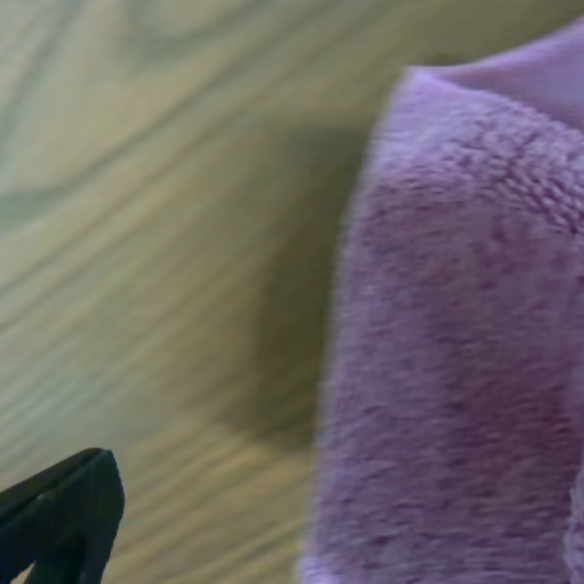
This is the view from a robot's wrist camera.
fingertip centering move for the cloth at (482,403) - Right 0.026m; up 0.002m.
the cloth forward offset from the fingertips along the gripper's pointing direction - 0.020m.
